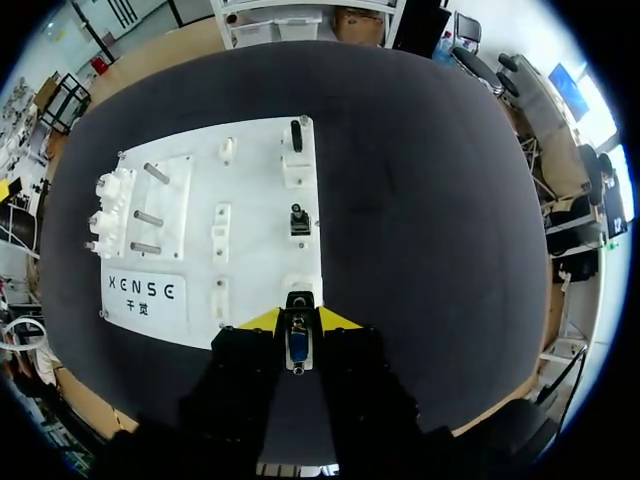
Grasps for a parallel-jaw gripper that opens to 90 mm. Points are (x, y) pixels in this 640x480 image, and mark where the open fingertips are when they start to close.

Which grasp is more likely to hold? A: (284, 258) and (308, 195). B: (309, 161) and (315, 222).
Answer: A

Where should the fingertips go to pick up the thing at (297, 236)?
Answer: [[279, 225], [322, 226]]

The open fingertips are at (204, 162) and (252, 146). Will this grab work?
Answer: Yes

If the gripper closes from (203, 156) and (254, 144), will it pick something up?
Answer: Yes

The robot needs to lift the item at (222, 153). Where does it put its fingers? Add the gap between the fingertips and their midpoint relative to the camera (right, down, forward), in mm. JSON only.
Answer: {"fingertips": [[216, 149], [244, 153]], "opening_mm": 36, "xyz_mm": [-86, -90, 208]}

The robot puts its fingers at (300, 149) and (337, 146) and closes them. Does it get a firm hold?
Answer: No

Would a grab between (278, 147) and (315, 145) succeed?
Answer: Yes

